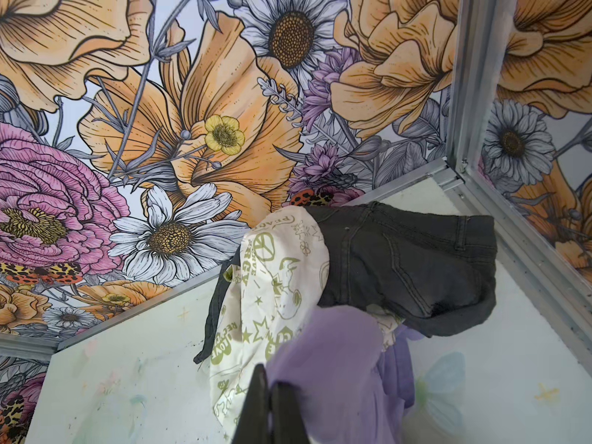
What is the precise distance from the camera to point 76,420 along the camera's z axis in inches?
20.16

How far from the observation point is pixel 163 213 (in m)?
0.444

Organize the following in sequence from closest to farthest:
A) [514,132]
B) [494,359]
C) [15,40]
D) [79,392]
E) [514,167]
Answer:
1. [15,40]
2. [494,359]
3. [514,132]
4. [514,167]
5. [79,392]

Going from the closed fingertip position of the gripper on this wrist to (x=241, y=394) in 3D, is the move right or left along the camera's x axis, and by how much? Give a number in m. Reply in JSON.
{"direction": "left", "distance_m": 0.045}

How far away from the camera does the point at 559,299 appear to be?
0.354 m

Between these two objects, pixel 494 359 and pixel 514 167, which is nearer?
pixel 494 359

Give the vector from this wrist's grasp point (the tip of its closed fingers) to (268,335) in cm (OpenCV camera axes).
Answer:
(-1.7, 4.8, 14.4)

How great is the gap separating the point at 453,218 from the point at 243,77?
368 mm

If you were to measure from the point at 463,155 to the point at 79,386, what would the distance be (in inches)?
39.00

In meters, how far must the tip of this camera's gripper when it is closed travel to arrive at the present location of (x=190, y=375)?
0.481

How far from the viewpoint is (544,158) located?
36.2cm

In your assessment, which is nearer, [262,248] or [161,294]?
[262,248]

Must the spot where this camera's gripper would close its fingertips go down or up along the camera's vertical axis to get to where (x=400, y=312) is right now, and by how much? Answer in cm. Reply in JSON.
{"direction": "down", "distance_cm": 4.8}

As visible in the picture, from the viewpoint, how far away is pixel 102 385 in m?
0.533

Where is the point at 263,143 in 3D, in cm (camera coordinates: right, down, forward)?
(-5.4, -11.5, 39.6)

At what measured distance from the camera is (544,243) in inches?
16.32

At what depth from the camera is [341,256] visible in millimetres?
330

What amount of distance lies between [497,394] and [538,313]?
108 mm

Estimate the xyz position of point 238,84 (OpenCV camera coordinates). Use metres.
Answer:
(-0.077, -0.167, 0.326)

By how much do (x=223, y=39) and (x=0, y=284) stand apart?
0.670 m

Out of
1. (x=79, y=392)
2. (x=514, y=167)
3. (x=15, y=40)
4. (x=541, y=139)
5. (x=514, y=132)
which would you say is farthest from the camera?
(x=79, y=392)

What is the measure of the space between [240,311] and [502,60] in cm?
44.8

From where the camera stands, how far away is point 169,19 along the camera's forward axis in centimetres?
26.3

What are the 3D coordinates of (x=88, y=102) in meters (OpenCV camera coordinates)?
(-0.260, -0.140, 0.292)

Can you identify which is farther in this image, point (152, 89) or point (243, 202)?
point (243, 202)

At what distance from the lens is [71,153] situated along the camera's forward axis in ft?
1.070

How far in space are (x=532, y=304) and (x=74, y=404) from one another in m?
0.929
